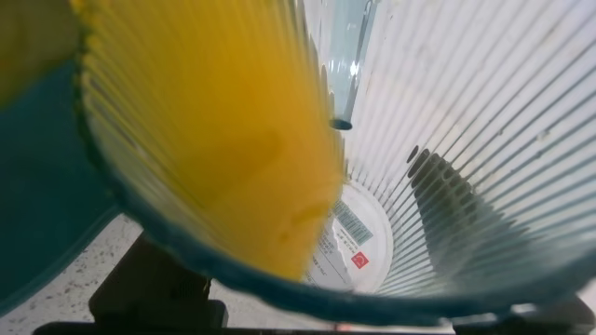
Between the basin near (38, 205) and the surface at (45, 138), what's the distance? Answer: Approx. 3.4 centimetres
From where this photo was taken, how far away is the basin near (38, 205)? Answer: Approx. 10.8 centimetres
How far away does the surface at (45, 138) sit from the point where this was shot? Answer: Approx. 12.5 centimetres
